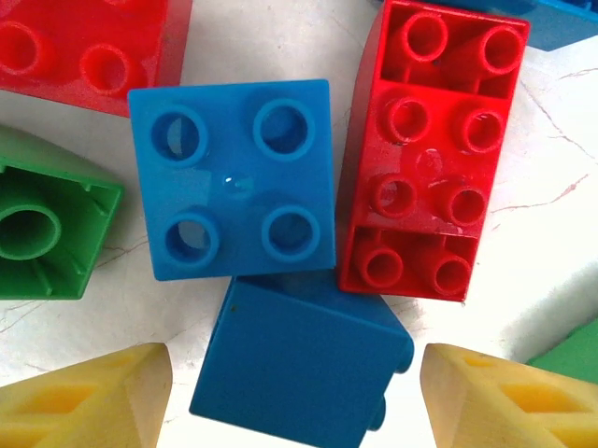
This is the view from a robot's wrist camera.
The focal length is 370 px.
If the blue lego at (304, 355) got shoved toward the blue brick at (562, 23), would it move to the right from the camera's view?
yes
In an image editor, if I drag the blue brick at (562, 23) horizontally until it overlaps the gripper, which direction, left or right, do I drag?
left
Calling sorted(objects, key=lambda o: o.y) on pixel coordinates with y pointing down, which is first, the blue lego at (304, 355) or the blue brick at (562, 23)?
the blue brick
